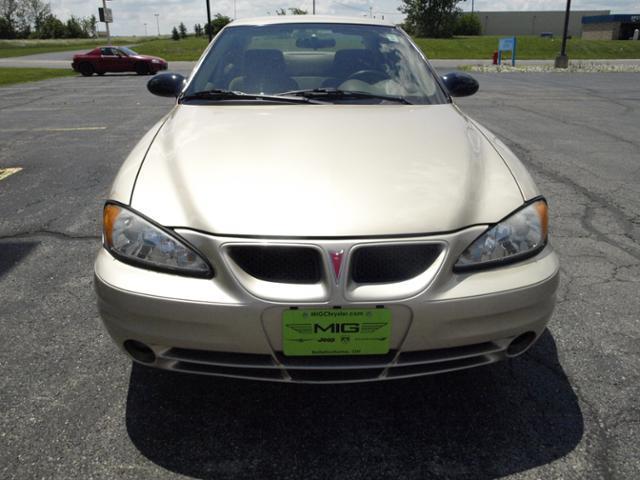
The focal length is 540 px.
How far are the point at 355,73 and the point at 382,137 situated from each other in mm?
944

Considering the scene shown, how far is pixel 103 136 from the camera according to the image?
25.9ft

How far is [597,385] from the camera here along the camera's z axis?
228 cm

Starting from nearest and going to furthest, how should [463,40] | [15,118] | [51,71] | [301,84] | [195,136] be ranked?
[195,136] → [301,84] → [15,118] → [51,71] → [463,40]

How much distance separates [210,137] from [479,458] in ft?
5.45

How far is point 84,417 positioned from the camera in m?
2.09

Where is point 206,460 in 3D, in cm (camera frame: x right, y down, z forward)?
(-39, 77, 188)

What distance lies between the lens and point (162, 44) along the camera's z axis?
44.9 metres

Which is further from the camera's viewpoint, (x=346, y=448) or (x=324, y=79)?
(x=324, y=79)

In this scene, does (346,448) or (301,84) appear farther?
(301,84)

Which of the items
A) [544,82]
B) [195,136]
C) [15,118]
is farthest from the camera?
[544,82]

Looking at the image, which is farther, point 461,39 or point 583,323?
point 461,39

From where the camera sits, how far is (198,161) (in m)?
2.13

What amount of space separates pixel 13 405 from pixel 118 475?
661 mm

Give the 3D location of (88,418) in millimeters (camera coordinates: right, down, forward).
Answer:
(-891, 687, 2088)

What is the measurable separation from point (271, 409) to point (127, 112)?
9.45 m

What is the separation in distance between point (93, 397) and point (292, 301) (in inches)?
42.9

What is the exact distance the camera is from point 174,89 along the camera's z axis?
135 inches

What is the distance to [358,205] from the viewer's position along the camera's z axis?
1825 mm

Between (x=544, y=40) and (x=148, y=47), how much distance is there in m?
30.6

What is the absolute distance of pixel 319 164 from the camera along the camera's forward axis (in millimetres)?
2078

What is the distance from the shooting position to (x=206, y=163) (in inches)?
83.1

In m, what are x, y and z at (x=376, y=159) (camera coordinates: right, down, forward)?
(0.22, -0.32, 2.14)
